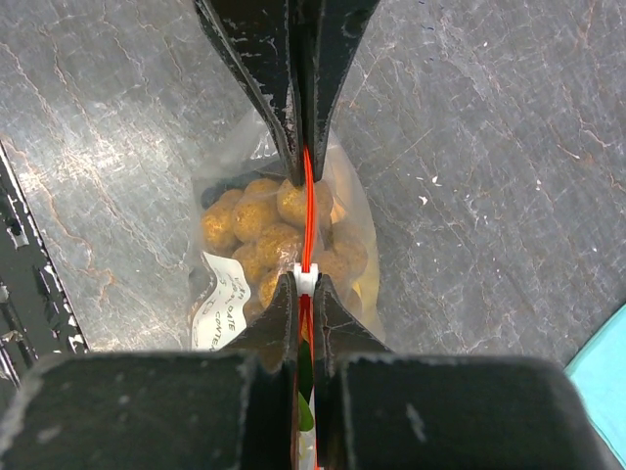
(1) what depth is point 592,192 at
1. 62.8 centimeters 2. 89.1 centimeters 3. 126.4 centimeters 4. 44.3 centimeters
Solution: 4.
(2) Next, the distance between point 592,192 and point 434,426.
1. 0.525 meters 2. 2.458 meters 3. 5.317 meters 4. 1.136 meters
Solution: 1.
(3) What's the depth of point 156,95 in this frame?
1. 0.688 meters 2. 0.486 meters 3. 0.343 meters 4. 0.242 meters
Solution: 3.
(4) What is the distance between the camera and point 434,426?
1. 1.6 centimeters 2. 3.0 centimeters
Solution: 2.
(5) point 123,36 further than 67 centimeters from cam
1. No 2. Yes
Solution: 1.
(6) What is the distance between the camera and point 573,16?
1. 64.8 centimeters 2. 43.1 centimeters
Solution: 2.
